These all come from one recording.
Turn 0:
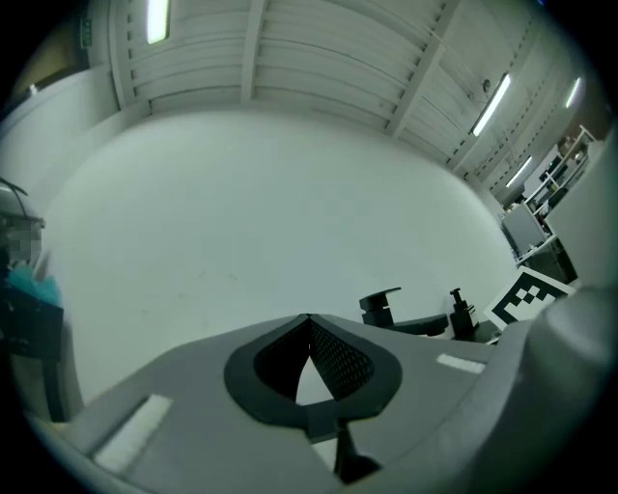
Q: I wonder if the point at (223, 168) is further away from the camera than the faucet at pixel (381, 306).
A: yes
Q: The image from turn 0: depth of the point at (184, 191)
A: 14.8 in
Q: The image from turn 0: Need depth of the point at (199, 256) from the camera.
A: 11.4 in
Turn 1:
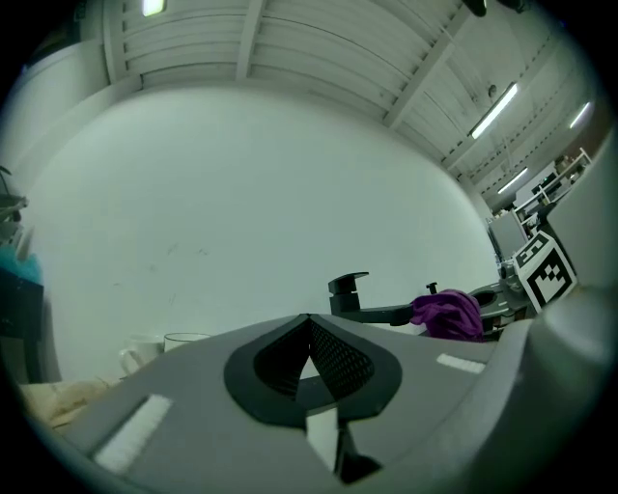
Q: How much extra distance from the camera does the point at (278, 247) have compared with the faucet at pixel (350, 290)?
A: 3.0 in
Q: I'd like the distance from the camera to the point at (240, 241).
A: 11.9 in
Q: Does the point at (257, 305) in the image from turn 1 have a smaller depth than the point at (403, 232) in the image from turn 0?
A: yes
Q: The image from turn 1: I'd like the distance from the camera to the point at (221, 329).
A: 8.6 in
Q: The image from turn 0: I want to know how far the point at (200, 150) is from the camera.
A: 20.6 in
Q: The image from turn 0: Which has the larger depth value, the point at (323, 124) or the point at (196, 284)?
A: the point at (323, 124)
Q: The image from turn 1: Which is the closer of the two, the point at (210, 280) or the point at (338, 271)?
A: the point at (210, 280)
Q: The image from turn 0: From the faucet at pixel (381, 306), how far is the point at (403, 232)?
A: 13.9 in
